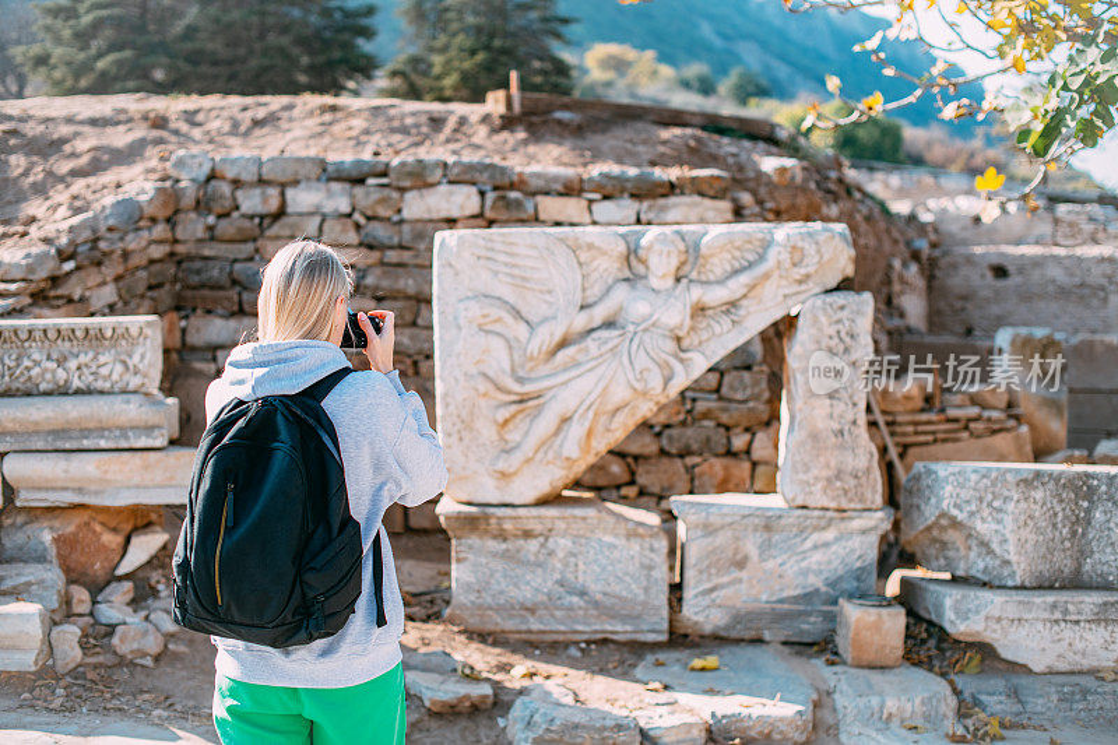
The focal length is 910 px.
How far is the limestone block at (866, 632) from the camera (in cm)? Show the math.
Edges: (835, 632), (905, 632)
True span: about 28.3 cm
Span in the image = 905 - 835 = 70 px
Distance = focal length * true span / span in the image = 910 * 28.3 / 70 = 367.9 cm
